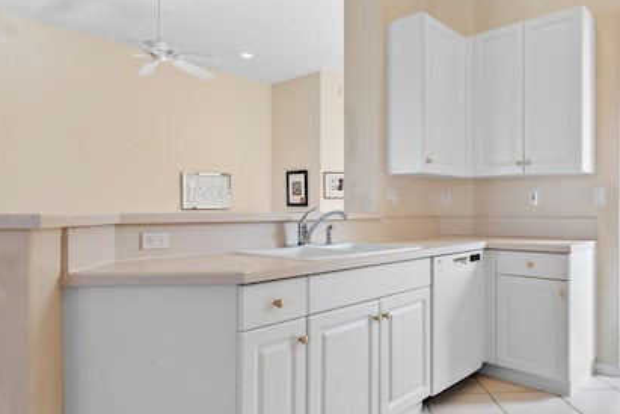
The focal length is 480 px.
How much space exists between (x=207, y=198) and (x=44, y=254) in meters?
5.61

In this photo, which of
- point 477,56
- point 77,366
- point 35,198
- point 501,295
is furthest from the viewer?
point 35,198

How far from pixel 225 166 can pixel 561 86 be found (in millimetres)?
5314

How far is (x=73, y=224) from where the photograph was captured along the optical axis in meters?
1.55

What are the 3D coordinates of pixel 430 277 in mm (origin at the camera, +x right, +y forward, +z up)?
(606, 2328, -350)

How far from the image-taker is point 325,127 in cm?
713

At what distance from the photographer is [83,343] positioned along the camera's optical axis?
1.52 m

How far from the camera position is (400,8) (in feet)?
10.3

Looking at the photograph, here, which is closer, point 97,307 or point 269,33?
point 97,307

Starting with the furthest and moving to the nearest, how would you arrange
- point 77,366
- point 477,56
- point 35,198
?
1. point 35,198
2. point 477,56
3. point 77,366

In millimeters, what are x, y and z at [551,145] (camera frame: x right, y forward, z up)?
(1487, 2820, 375)

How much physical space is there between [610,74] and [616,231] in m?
0.97

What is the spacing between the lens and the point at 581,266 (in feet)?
8.52

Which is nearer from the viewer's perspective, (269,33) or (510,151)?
(510,151)

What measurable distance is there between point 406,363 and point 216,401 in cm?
99

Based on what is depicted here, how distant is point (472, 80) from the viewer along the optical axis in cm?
320

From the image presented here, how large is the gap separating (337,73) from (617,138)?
4972mm

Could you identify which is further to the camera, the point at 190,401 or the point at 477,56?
the point at 477,56

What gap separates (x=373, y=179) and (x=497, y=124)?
3.07 feet

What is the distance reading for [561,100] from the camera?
277 centimetres

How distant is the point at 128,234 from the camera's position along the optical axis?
190cm

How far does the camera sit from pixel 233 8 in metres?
5.11

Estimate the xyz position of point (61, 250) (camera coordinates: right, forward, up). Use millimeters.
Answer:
(-749, 1535, -133)
